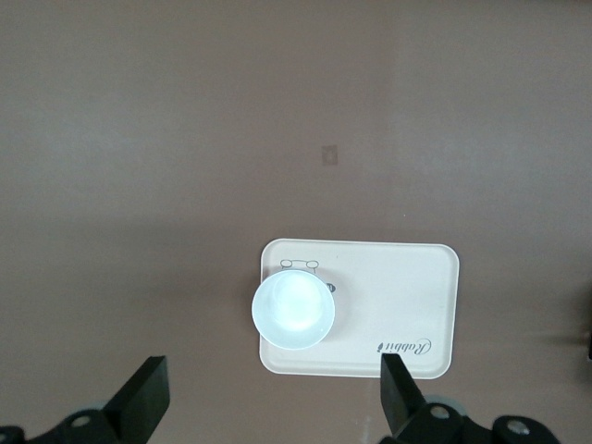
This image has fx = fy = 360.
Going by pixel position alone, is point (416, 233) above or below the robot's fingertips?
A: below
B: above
B: above
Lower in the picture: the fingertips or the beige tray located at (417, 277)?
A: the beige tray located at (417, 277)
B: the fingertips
B: the fingertips
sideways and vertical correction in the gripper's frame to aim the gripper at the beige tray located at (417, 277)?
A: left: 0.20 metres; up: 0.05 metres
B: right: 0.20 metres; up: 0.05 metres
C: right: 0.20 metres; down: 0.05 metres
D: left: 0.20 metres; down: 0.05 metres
C: right: 0.20 metres; down: 0.05 metres
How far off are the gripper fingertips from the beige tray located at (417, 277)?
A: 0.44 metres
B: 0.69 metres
A: 0.44 metres
